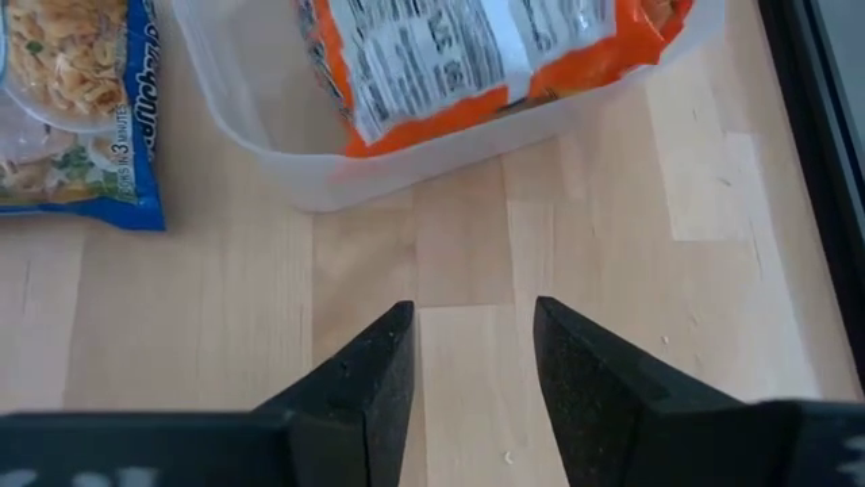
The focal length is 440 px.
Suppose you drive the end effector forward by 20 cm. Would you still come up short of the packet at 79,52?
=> No.
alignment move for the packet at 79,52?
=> Left: 14.9 cm / up: 6.6 cm.
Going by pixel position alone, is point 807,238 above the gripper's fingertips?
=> Yes.
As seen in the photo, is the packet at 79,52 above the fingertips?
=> Yes.
